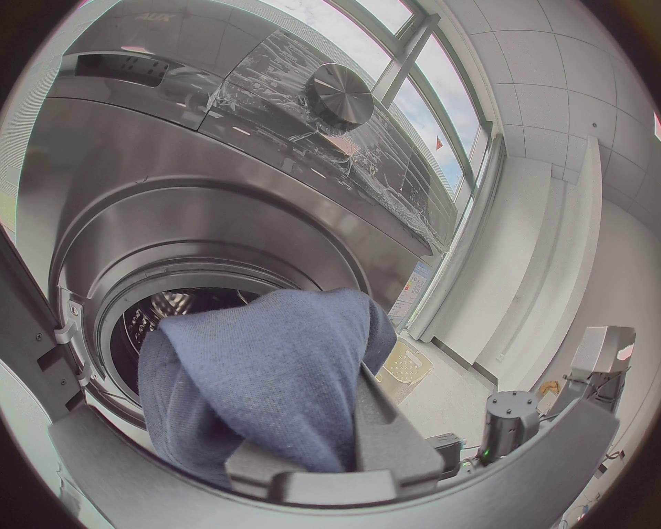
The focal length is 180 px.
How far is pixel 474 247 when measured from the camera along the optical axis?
175.6 cm

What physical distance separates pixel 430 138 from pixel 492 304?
186.3 centimetres

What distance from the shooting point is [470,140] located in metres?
1.44

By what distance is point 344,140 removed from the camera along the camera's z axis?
133 mm

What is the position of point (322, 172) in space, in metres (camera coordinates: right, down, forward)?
(-0.007, -0.077, 0.140)

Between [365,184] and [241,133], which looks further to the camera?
[365,184]

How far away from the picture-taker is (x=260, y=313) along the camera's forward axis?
0.226 ft

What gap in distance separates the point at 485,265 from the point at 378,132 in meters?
2.34

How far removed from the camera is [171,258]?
119 mm

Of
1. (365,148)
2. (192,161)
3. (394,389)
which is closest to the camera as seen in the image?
(192,161)

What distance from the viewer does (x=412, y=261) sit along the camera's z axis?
0.847ft

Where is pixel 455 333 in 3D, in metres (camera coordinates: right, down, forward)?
(1.554, 0.864, 1.850)

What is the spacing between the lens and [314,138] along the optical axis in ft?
0.40

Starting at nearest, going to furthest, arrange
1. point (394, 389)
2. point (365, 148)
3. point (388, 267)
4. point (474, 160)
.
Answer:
1. point (365, 148)
2. point (388, 267)
3. point (394, 389)
4. point (474, 160)

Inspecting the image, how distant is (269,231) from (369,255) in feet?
0.39

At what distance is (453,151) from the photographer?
133.9cm

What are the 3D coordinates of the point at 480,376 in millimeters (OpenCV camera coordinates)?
(1868, 1404, 1569)

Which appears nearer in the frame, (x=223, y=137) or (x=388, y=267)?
(x=223, y=137)

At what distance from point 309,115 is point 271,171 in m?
0.05

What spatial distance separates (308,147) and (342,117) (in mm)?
36

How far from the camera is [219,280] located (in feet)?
0.46

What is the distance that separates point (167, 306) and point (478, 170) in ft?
9.26

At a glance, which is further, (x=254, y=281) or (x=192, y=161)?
(x=254, y=281)
